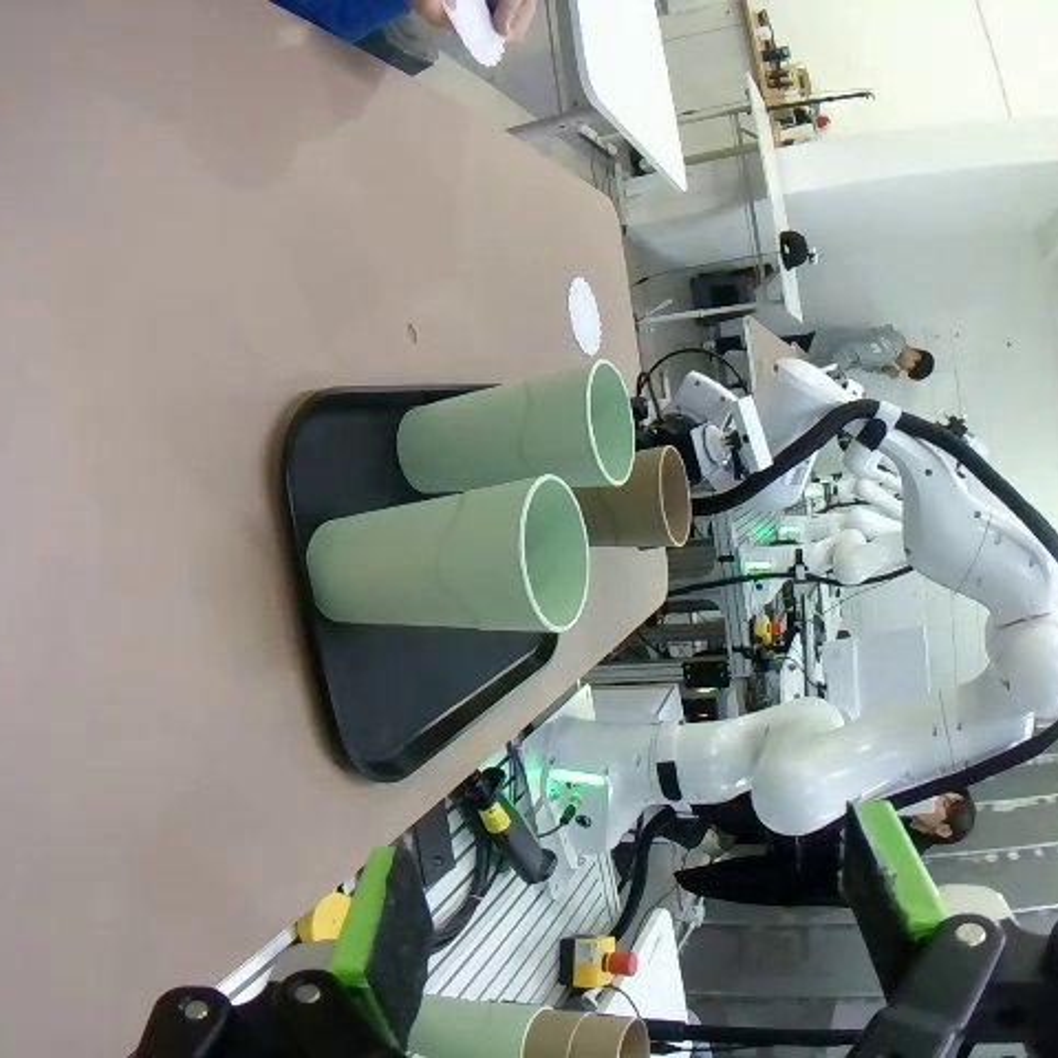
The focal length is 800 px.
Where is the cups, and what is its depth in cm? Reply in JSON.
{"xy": [448, 583], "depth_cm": 42.4}
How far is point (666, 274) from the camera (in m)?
4.474
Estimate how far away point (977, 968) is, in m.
0.084
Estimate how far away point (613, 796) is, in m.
1.014
